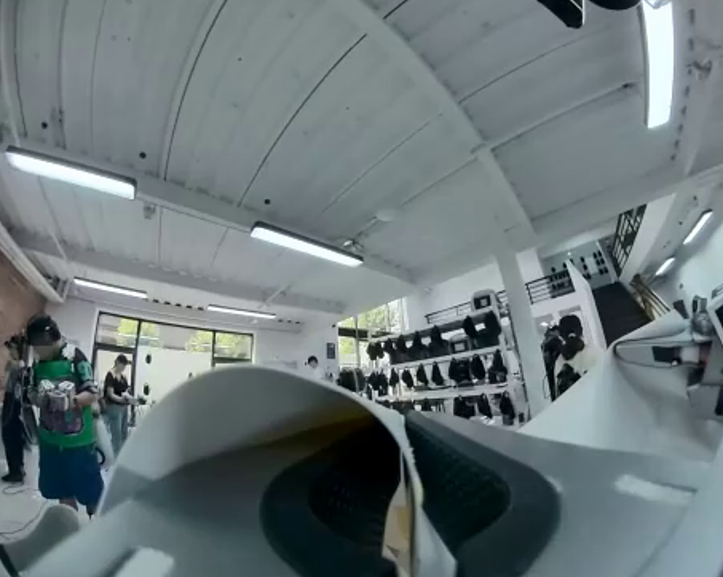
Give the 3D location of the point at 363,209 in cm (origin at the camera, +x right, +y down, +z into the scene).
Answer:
(0.4, -79.7, 238.9)

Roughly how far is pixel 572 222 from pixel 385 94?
97.64 inches

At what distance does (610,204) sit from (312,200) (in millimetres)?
3275

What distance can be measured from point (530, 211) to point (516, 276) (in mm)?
822

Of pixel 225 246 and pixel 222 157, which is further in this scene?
pixel 225 246

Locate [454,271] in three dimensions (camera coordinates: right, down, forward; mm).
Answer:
(1340, -256, 3334)

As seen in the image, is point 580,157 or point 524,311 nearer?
point 580,157

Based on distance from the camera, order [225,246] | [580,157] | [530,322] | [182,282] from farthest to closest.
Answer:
[182,282] → [225,246] → [530,322] → [580,157]

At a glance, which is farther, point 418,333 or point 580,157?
point 418,333

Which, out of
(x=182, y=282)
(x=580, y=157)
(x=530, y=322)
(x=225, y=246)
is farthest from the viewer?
(x=182, y=282)

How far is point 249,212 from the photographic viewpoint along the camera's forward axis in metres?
2.28

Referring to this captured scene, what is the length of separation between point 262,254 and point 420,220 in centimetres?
199.2

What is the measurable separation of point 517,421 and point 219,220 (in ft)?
11.00

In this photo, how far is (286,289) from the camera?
4102mm

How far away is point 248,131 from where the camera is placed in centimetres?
152.3

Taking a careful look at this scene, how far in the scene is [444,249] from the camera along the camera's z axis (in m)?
3.16

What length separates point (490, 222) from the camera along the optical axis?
2.57m

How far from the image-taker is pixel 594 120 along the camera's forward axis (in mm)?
1170

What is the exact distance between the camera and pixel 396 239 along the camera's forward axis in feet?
9.54

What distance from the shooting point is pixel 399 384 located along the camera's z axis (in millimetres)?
2987

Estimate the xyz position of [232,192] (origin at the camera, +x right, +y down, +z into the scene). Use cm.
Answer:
(-118.5, -86.9, 204.7)

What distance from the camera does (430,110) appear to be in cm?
140.4

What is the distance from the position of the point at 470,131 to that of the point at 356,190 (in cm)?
110.3
